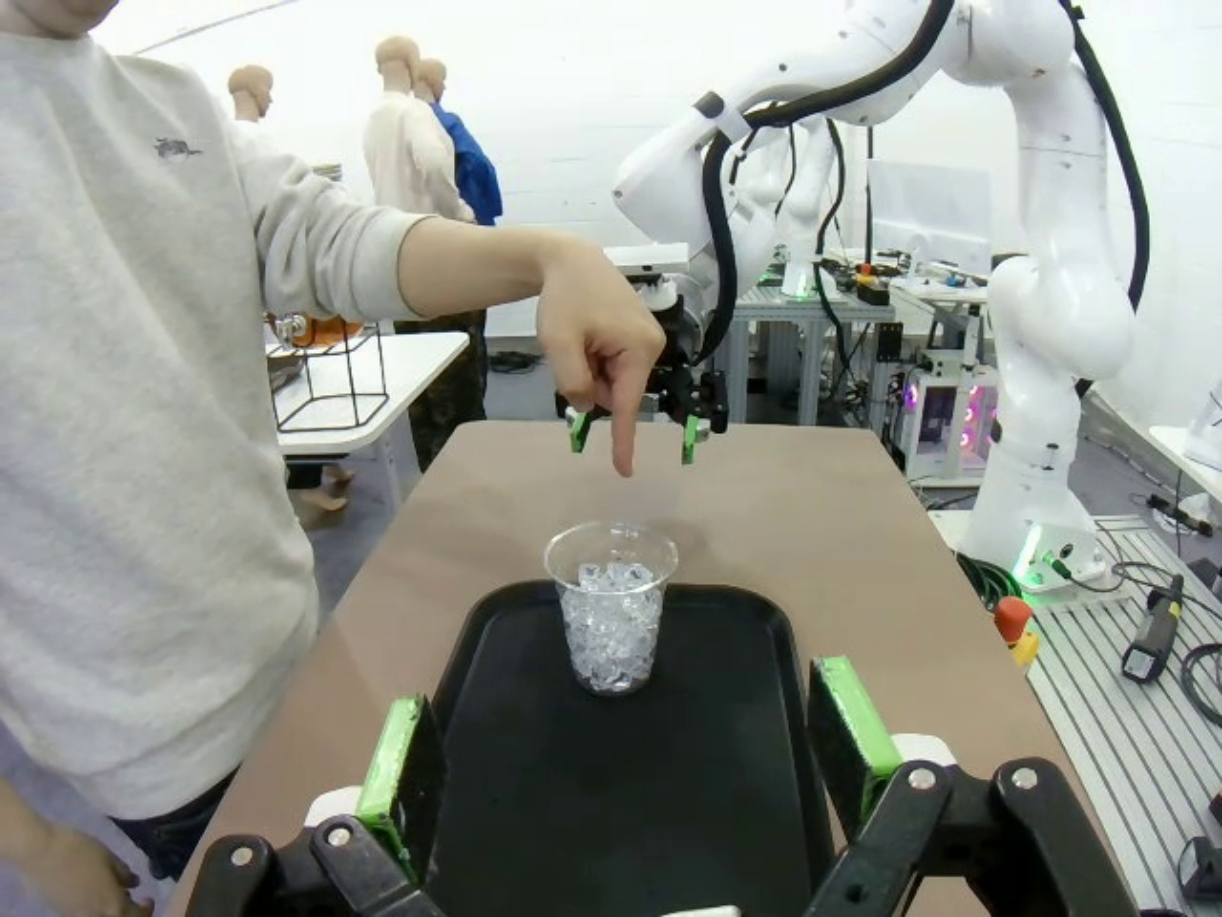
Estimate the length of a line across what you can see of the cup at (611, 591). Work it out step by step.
Actual size ~ 12.5 cm
Edges: (611, 524), (611, 694)
Size in pixels = 694 - 524 = 170 px
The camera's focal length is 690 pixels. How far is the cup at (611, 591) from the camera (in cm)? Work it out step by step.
Depth = focal length * actual size / size in pixels = 690 * 12.5 / 170 = 50.7 cm
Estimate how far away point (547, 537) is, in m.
0.69
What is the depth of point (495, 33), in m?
3.30
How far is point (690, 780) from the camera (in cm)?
42.6
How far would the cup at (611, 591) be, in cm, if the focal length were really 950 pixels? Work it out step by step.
Depth = focal length * actual size / size in pixels = 950 * 12.5 / 170 = 69.9 cm
